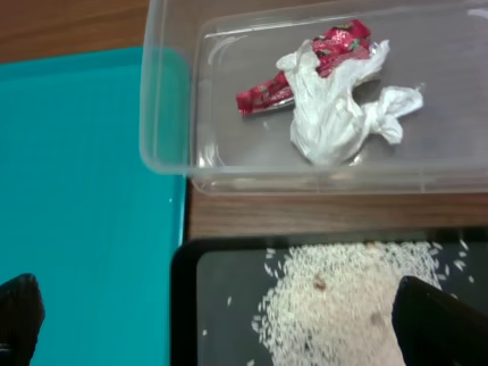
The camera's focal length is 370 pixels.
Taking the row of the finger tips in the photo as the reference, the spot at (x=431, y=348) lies below it.
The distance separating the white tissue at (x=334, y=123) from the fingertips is 219 mm.
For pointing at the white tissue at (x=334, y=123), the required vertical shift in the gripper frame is down.
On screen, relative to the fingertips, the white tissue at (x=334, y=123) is higher.
